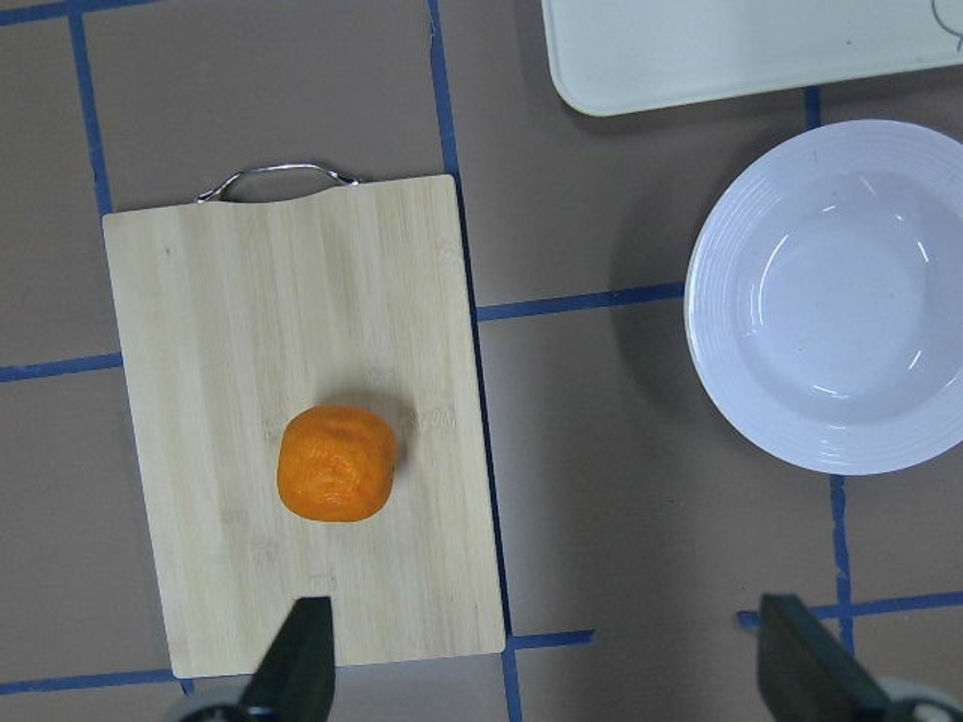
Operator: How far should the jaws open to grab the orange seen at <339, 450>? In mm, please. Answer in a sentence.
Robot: It's about 70 mm across.
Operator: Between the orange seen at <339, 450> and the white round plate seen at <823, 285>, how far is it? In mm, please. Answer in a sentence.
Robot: I get 333 mm.
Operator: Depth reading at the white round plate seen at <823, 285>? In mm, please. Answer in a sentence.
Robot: The depth is 465 mm.
